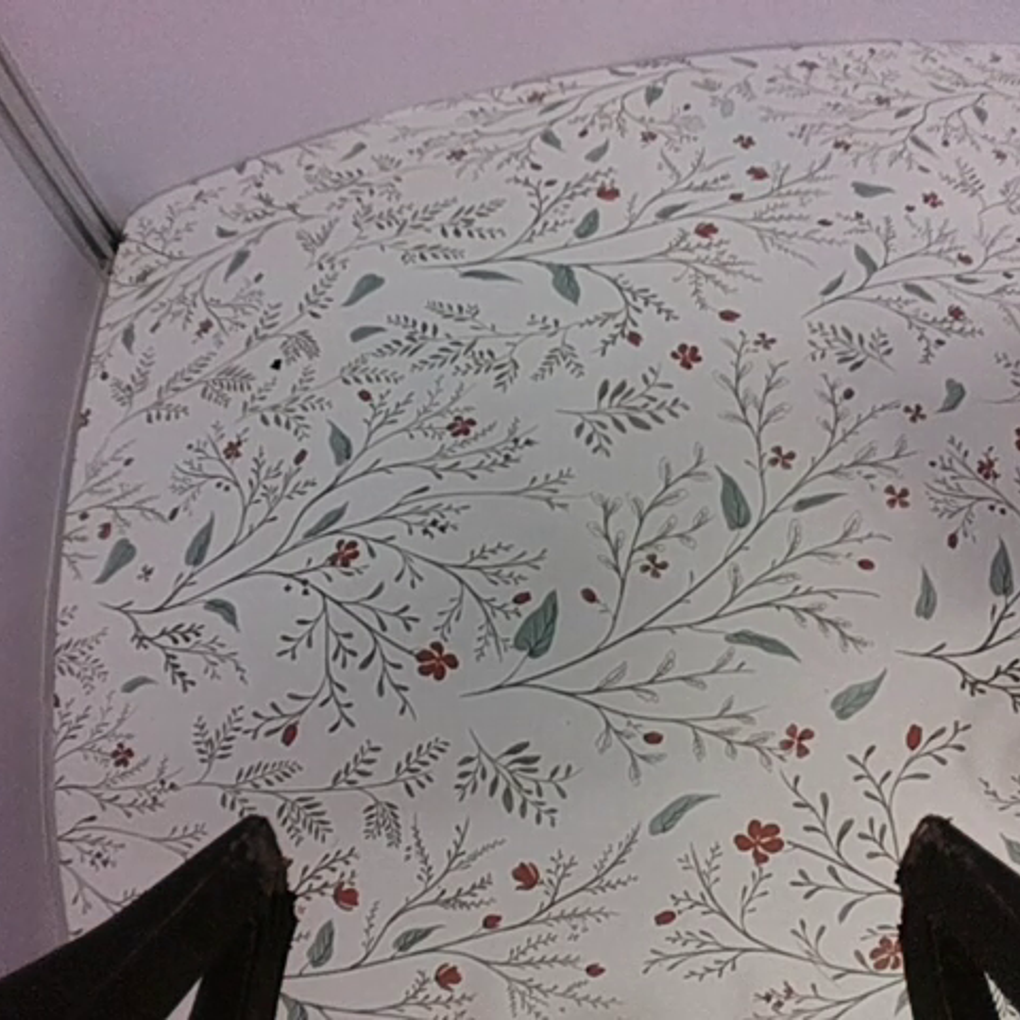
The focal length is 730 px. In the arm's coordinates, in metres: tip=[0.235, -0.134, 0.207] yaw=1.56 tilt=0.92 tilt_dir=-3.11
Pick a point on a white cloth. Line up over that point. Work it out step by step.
White cloth: at (555, 317)
Spot straight below the gripper: (619, 858)
Error right in the picture ≈ -0.034 m
Error up in the picture ≈ 0.286 m
Picture right, in the arm's axes = (cos(yaw), sin(yaw)) = (cos(1.56), sin(1.56)) = (0.011, 1.000)
Picture up, in the arm's axes = (-sin(yaw), cos(yaw)) = (-1.000, 0.011)
Move = error right * picture right + error up * picture up = -0.034 * (0.011, 1.000) + 0.286 * (-1.000, 0.011) = (-0.286, -0.031) m
Goal = tip + move = (0.235, -0.134) + (-0.286, -0.031) = (-0.051, -0.165) m
Distance to move = sqrt((-0.286)^2 + (-0.031)^2) = 0.288 m
Lined up before moving (within 0.02 m)? 0.288 >= 0.02, so no
